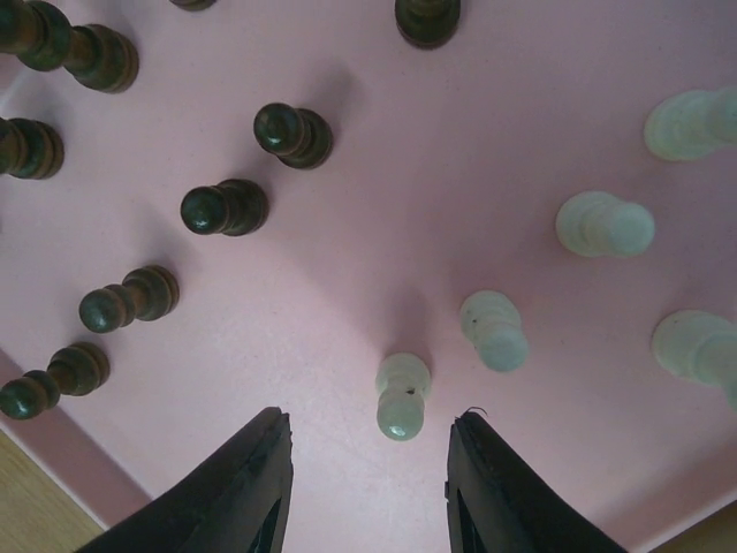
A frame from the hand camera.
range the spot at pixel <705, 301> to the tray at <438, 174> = 7.7 cm
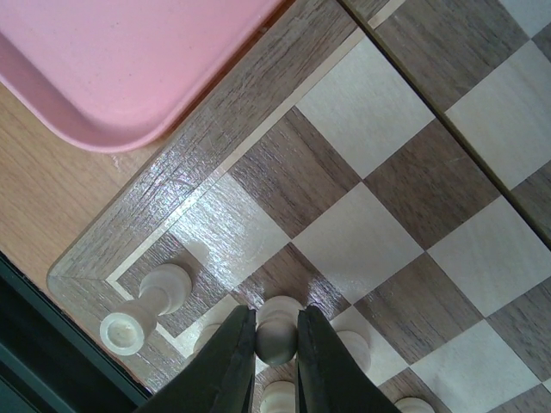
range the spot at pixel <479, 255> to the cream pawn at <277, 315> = 6.6 cm
